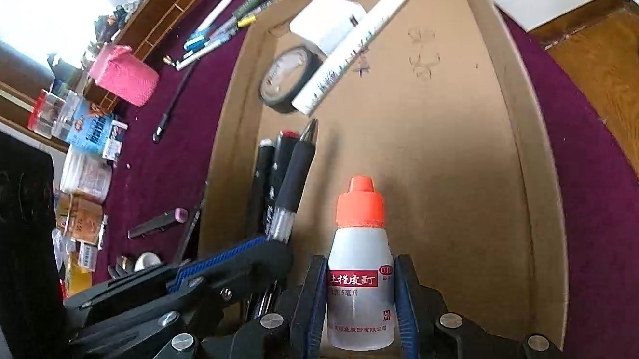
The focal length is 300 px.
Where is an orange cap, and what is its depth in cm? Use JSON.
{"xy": [361, 210], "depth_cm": 11.7}
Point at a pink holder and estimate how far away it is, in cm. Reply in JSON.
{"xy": [123, 74], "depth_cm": 37.1}
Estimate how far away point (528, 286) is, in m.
0.12
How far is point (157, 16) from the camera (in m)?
0.81
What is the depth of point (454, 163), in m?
0.15
